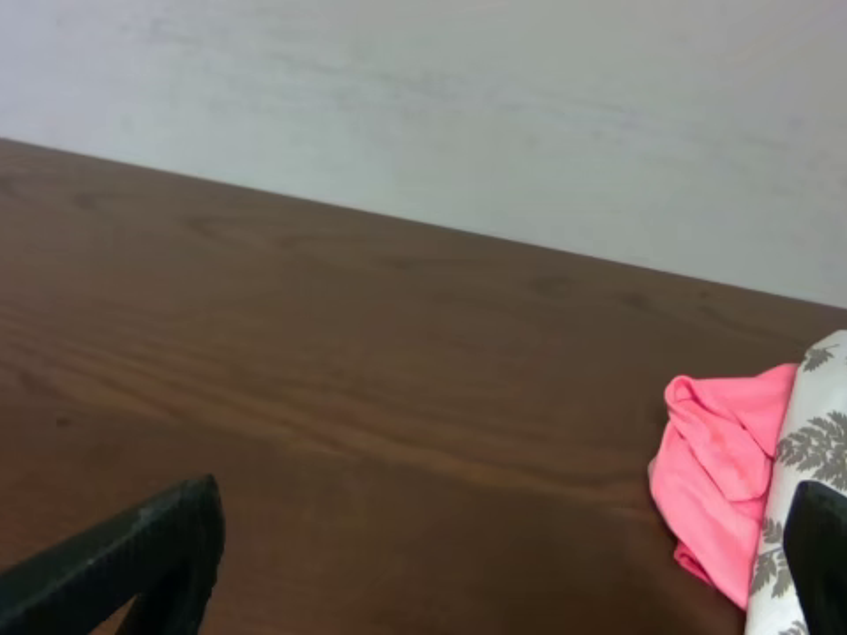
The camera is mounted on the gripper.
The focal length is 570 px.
- end effector lateral offset to the cloth located at x=710, y=468: 0.114 metres to the right
- forward end effector travel left to the cloth located at x=710, y=468: 0.183 metres
